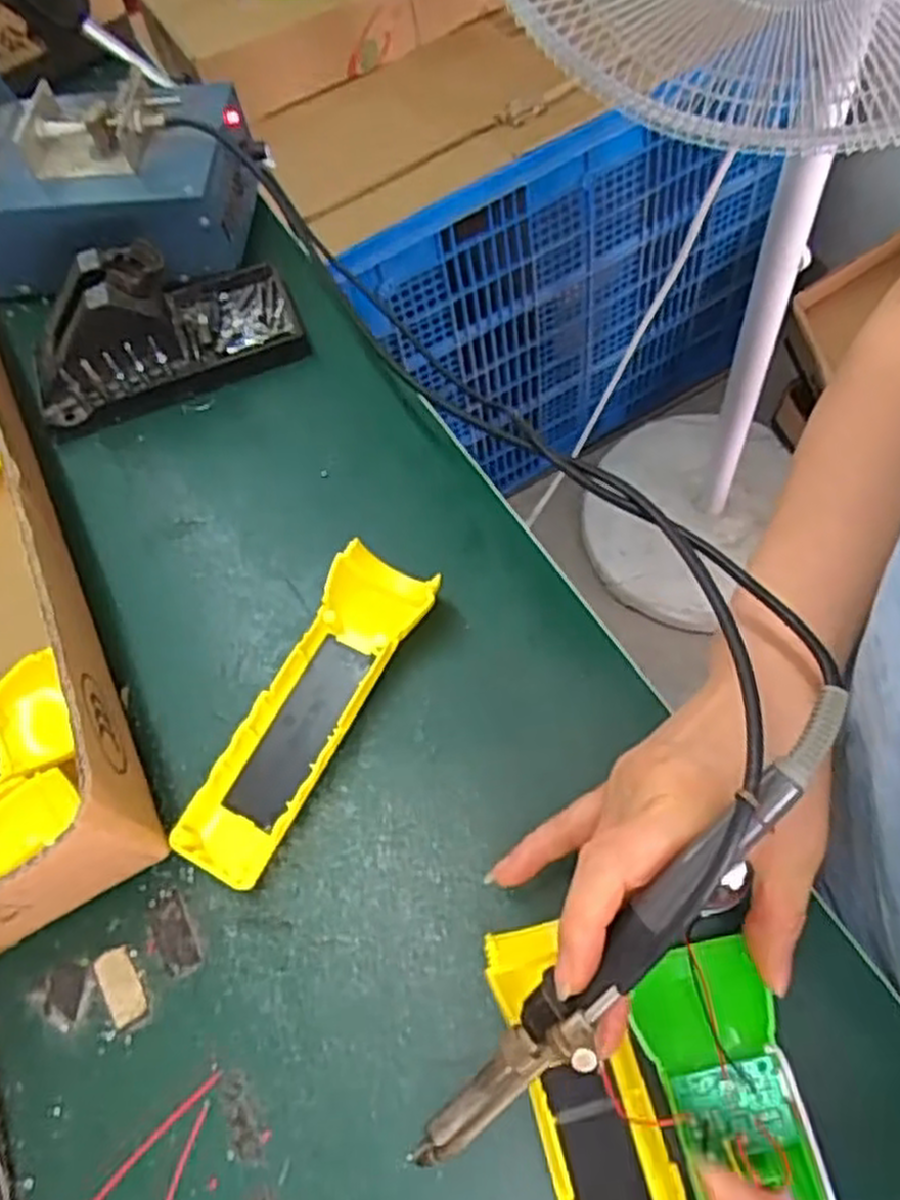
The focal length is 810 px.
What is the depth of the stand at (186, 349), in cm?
47.4
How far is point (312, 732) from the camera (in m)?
0.36
